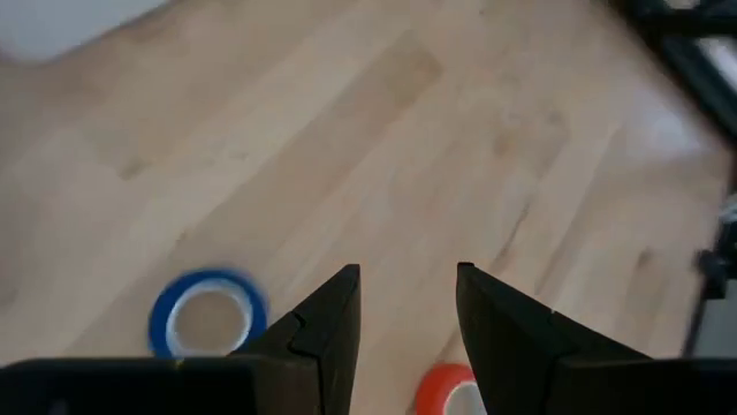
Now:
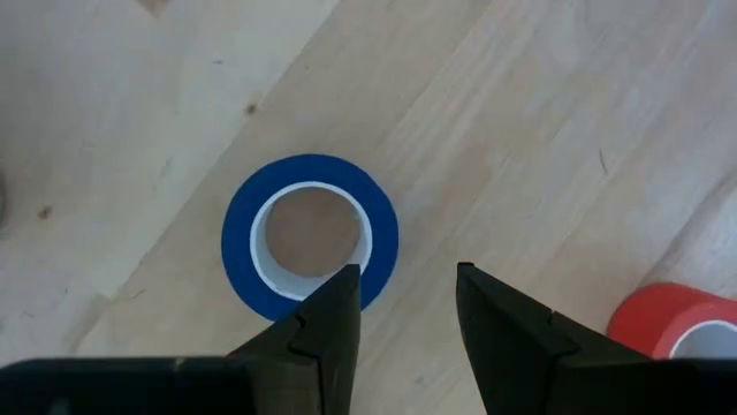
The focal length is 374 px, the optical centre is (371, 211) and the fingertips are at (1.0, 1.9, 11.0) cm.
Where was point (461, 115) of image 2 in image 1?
[319, 246]
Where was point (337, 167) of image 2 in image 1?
[238, 274]
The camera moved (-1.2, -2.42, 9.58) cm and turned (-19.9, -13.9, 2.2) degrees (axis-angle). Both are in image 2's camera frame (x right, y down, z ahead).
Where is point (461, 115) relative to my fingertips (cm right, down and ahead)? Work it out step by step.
In image 1: (319, 246)
Lens distortion: small
Corrected for the turn = (319, 246) rotated by (19.9, 13.9, -2.2) degrees = (410, 114)
Shift in x = 410 - 461 = -51 px
Pixels from centre = 410 - 371 = 39 px
Depth = (focal length * move right - pixels from centre * move ahead) / shift = (374 * (-1.2) - 39 * 9.58) / (-51) = (-448.8 - 373.62) / (-51) = -822.42 / (-51) = 16.1 cm
Right of the camera = (x - centre x) * depth / focal length = (461 - 371) * 16.1 / 374 = 3.9 cm
Down from the camera = (y - centre y) * depth / focal length = (115 - 211) * 16.1 / 374 = -4.1 cm
From the fingertips = (right, down, depth) - fingertips = (3.9, -4.1, 16.1) - (1.0, 1.9, 11.0) = (2.9, -6.0, 5.1) cm
Between the fingers? no
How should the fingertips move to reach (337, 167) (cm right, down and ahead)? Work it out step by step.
In image 1: (238, 274)
Lens distortion: small
Corrected for the turn = (238, 274) rotated by (19.9, 13.9, -2.2) degrees = (334, 145)
Shift in y = 145 - 167 = -22 px
Pixels from centre = 145 - 211 = -66 px
Depth = (focal length * move down - pixels from centre * move ahead) / shift = (374 * (-2.42) - (-66) * 9.58) / (-22) = (-905.08 - (-632.28)) / (-22) = -272.8 / (-22) = 12.4 cm
Right of the camera = (x - centre x) * depth / focal length = (337 - 371) * 12.4 / 374 = -1.1 cm
Down from the camera = (y - centre y) * depth / focal length = (167 - 211) * 12.4 / 374 = -1.5 cm
From the fingertips = (right, down, depth) - fingertips = (-1.1, -1.5, 12.4) - (1.0, 1.9, 11.0) = (-2.1, -3.4, 1.4) cm
Between the fingers? no
